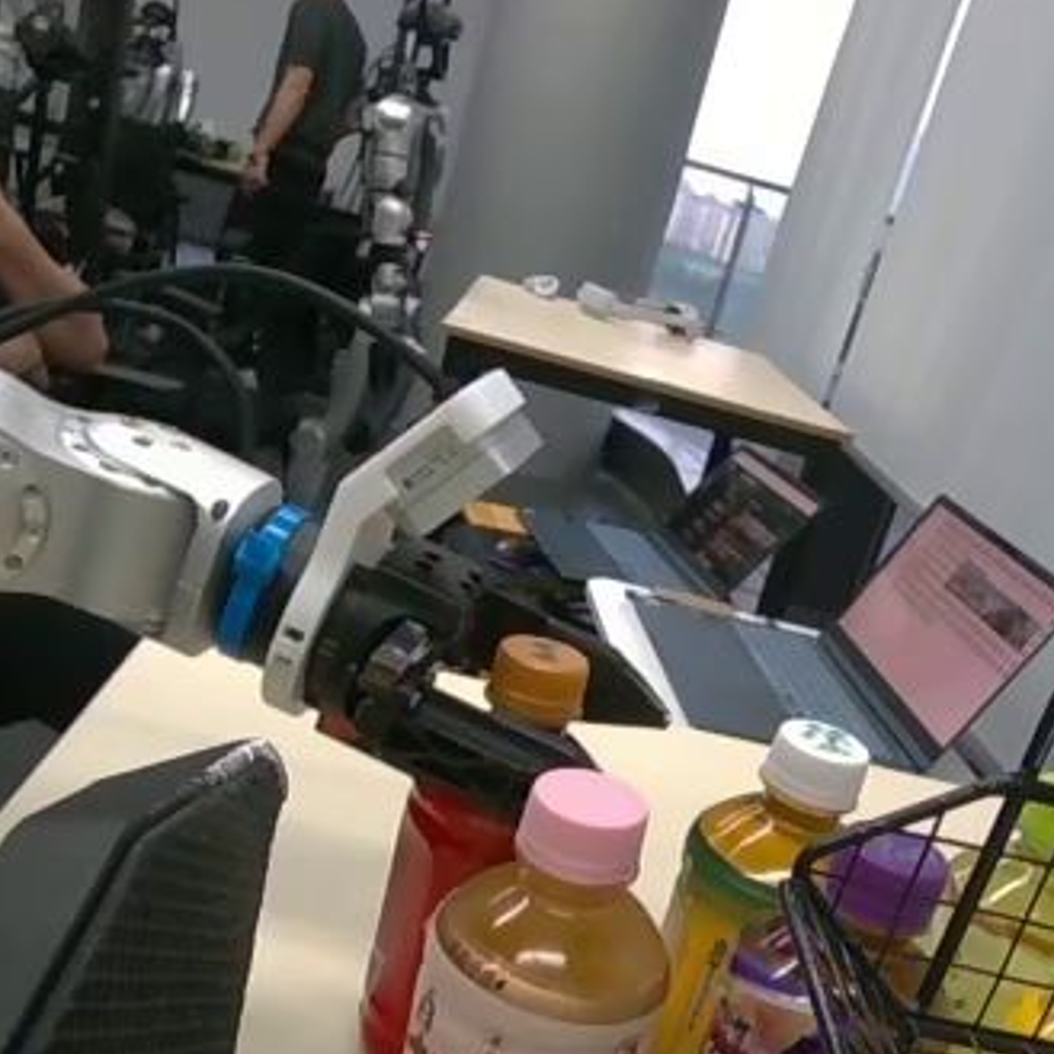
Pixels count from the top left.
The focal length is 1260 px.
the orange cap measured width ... 0.029 m
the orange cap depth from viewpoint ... 0.369 m
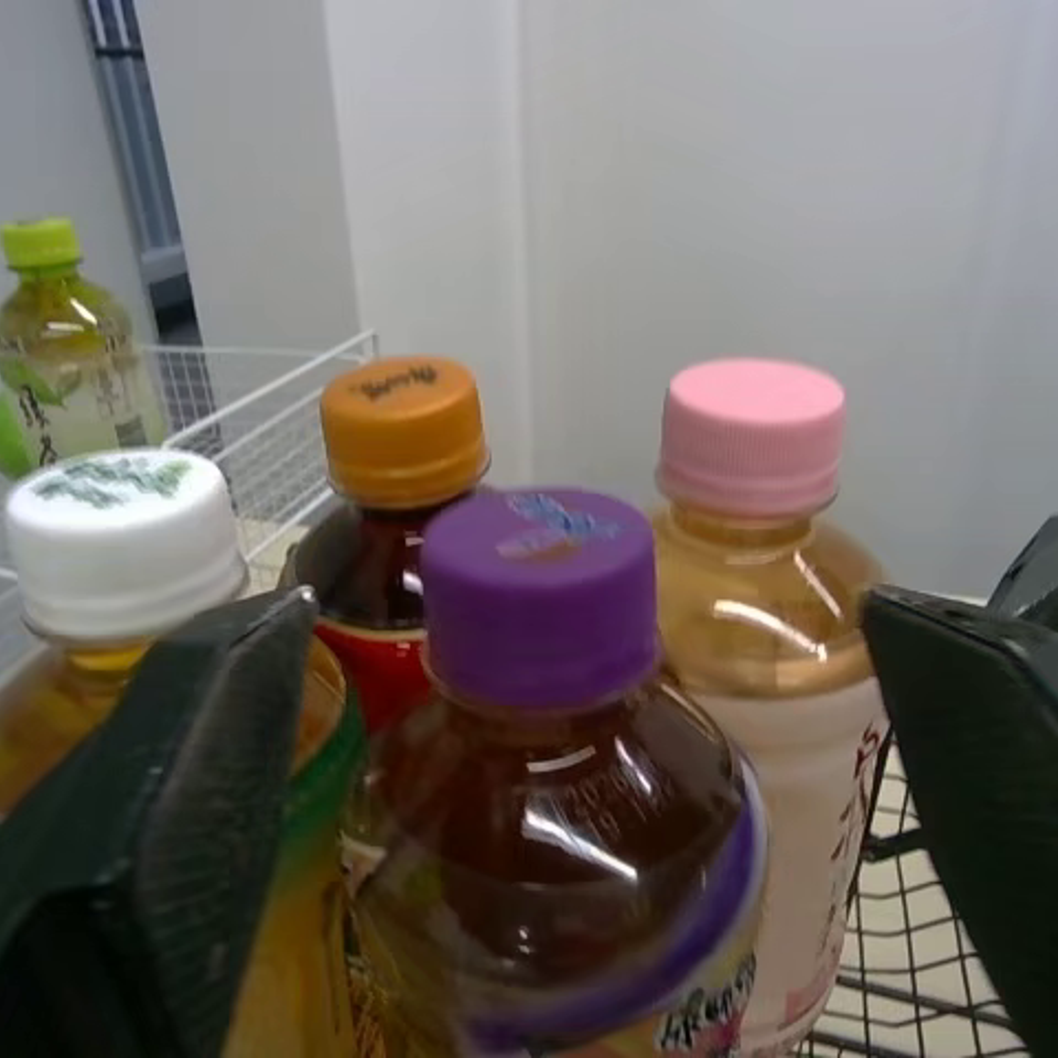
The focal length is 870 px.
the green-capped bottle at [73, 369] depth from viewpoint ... 0.384 m
